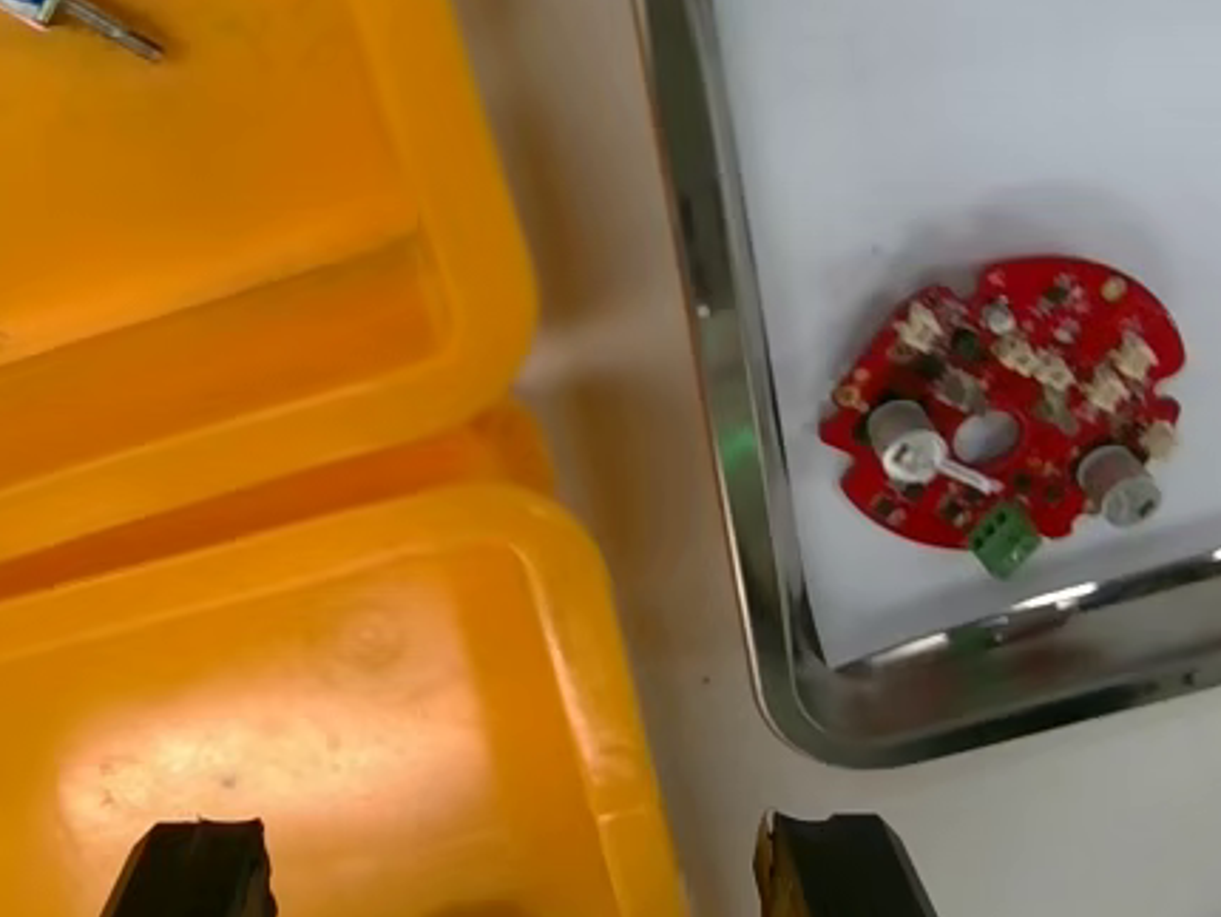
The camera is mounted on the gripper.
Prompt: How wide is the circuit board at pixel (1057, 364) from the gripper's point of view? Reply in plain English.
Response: I'd estimate 3.6 inches.

